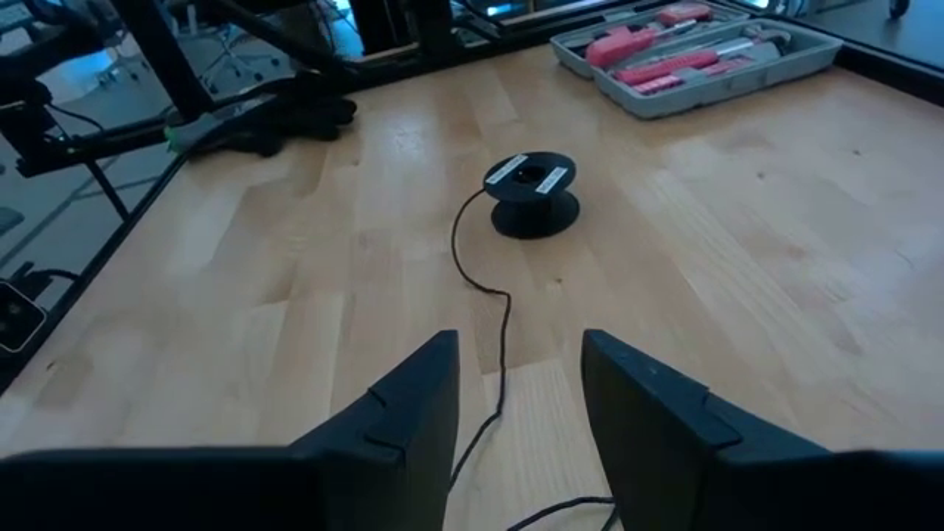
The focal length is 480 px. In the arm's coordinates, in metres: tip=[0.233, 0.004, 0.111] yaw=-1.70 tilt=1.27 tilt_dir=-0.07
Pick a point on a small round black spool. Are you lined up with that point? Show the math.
Small round black spool: pixel (528, 179)
Spot straight below the gripper: below the picture
Error right in the picture ≈ 0.010 m
Error up in the picture ≈ 0.241 m
Picture right, in the arm's axes = (cos(yaw), sin(yaw)) = (cos(-1.70), sin(-1.70)) = (-0.129, -0.992)
Picture up, in the arm's axes = (-sin(yaw), cos(yaw)) = (0.992, -0.129)
Move = error right × picture right + error up × picture up = 0.010 × (-0.129, -0.992) + 0.241 × (0.992, -0.129) = (0.238, -0.041) m
New position = tip + move = (0.233, 0.004) + (0.238, -0.041) = (0.471, -0.037) m
Distance to move = √(0.238² + (-0.041)²) = 0.242 m
Lined up (within 0.02 m)? 0.242 ≥ 0.02, so no
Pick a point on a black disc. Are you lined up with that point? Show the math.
Black disc: pixel (516, 221)
Spot straight below the gripper: below the picture
Error right in the picture ≈ -0.003 m
Error up in the picture ≈ 0.226 m
Picture right, in the arm's axes = (cos(yaw), sin(yaw)) = (cos(-1.70), sin(-1.70)) = (-0.129, -0.992)
Picture up, in the arm's axes = (-sin(yaw), cos(yaw)) = (0.992, -0.129)
Move = error right × picture right + error up × picture up = -0.003 × (-0.129, -0.992) + 0.226 × (0.992, -0.129) = (0.225, -0.026) m
New position = tip + move = (0.233, 0.004) + (0.225, -0.026) = (0.458, -0.022) m
Distance to move = √(0.225² + (-0.026)²) = 0.226 m
Lined up (within 0.02 m)? 0.226 ≥ 0.02, so no
